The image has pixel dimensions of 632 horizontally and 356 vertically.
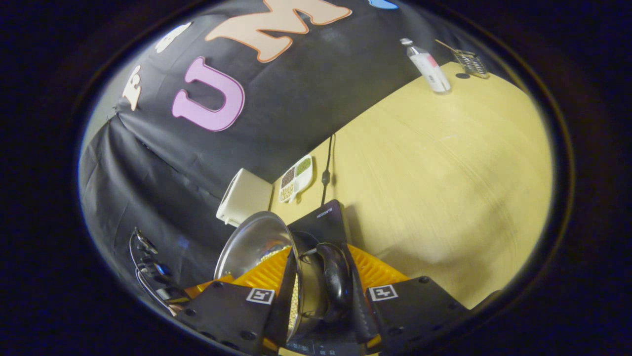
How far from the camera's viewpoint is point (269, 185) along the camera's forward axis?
2.112 feet

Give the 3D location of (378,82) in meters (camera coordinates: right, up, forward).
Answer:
(0.198, 0.358, 0.381)

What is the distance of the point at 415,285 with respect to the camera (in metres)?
0.055

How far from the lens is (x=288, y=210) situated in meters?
0.468

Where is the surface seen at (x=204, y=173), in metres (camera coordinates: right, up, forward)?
(-0.516, 0.042, 0.596)

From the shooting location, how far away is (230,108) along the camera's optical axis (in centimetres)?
40.3

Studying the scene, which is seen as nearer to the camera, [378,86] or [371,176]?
[371,176]

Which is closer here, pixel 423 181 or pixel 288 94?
pixel 423 181

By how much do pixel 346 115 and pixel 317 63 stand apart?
22.5 centimetres

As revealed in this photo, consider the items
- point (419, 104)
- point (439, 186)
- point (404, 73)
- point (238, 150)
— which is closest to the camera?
point (439, 186)

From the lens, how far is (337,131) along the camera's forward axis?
523 mm

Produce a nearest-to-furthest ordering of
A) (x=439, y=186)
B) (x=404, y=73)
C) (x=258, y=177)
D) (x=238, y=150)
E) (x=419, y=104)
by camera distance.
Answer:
(x=439, y=186) < (x=419, y=104) < (x=404, y=73) < (x=238, y=150) < (x=258, y=177)

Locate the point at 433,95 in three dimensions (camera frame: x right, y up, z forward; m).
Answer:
(0.306, 0.256, 0.268)

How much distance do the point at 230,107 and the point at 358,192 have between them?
1.560 ft

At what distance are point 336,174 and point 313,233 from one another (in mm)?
193

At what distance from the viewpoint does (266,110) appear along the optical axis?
43.4 cm

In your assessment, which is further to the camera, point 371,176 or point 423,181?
point 371,176

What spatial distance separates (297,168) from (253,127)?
0.221 metres

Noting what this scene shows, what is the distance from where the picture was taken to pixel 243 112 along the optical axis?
424mm

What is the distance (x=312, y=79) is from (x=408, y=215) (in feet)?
1.506

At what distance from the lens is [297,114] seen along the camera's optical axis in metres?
0.462

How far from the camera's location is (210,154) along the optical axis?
524 millimetres

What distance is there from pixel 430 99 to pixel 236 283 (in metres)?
0.503
